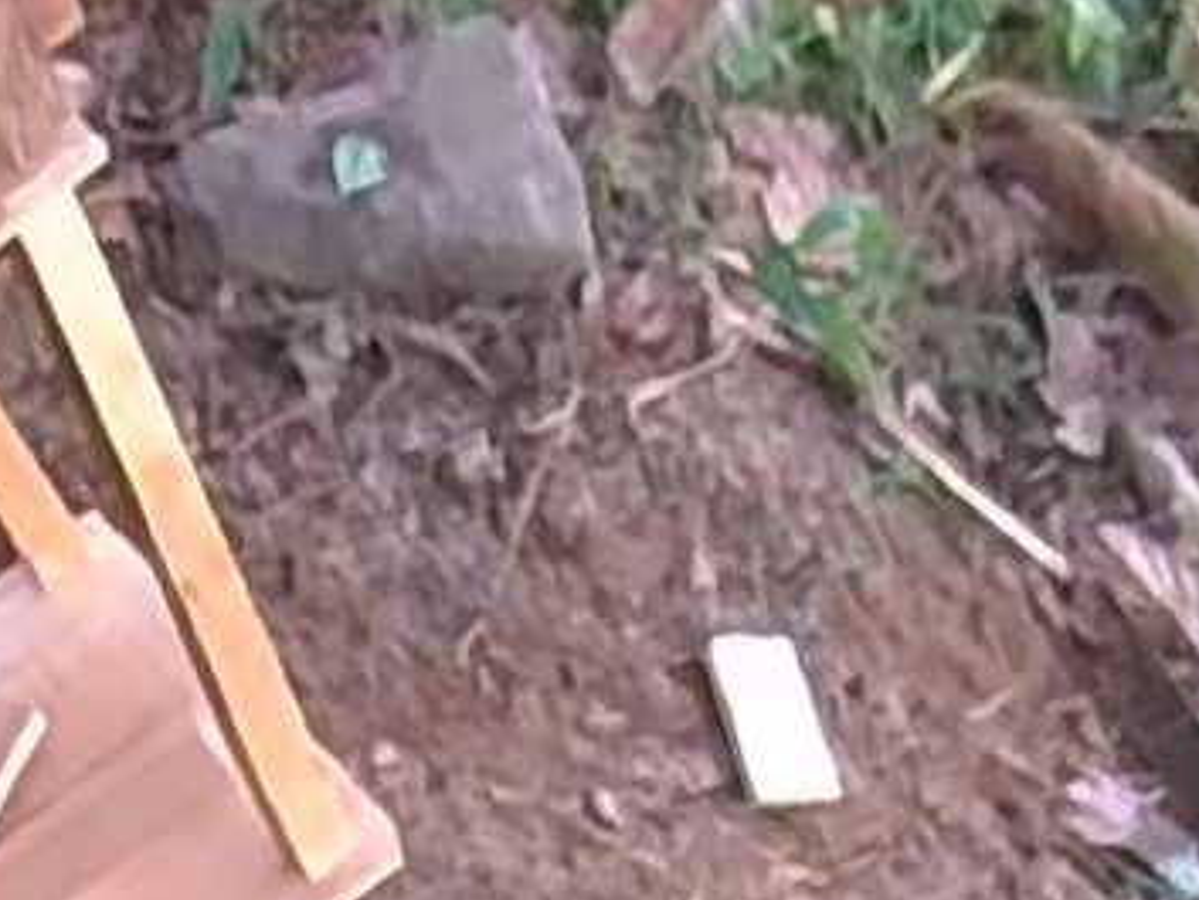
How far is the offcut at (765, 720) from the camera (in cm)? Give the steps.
Edges: (741, 632), (801, 806)
Physical size ~ 7.2 cm
Size in the image = sqrt((801 - 741)**2 + (806 - 632)**2) = 184 px
Focal length ~ 2410 px
Distance from the camera = focal length * physical size / size in the image = 2410 * 7.2 / 184 = 94.3 cm
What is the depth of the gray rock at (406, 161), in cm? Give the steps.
Edges: (167, 190), (587, 190)
Physical size ~ 18.1 cm
Size in the image = 587 - 167 = 420 px
Distance from the camera = focal length * physical size / size in the image = 2410 * 18.1 / 420 = 103.9 cm
